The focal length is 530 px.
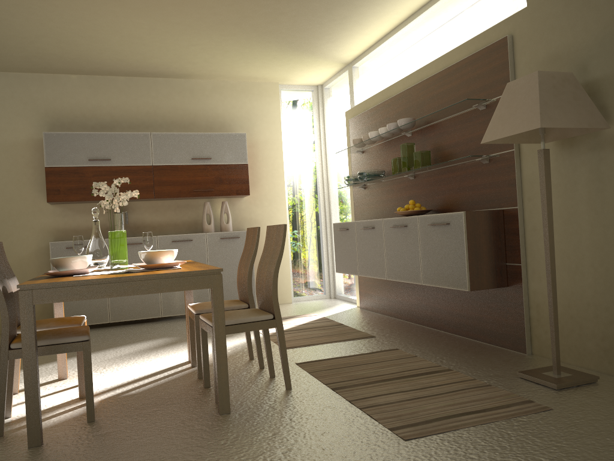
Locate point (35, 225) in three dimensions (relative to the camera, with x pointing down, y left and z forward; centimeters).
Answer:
(-6, 315, 618)

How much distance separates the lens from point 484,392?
9.79 feet

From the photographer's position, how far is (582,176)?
3.26m

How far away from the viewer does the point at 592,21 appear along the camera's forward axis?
3133mm

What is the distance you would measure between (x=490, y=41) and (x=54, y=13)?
3.67 metres

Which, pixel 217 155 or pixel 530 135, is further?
pixel 217 155

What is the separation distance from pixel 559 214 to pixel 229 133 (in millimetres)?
4242

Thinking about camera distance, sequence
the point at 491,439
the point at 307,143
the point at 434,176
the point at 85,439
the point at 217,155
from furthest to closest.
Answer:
the point at 307,143 → the point at 217,155 → the point at 434,176 → the point at 85,439 → the point at 491,439

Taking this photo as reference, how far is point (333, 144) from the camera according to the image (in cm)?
724

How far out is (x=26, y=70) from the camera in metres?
6.10

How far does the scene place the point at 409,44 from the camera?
528 centimetres

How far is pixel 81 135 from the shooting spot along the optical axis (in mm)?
6050

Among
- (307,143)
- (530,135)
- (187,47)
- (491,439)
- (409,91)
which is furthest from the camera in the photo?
(307,143)

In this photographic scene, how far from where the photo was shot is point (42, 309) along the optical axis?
20.3ft

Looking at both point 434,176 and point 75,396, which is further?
point 434,176

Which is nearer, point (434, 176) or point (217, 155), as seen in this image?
point (434, 176)

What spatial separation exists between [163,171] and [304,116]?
86.0 inches

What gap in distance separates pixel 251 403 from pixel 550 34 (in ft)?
9.74

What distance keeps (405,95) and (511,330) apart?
95.6 inches

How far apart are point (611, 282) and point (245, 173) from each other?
4.50m

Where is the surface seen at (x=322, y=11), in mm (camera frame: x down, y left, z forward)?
(-2039, -148, 4946)

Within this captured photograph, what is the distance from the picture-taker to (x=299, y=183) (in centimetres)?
739

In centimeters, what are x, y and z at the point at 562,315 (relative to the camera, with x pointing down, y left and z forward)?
(55, -167, 347)
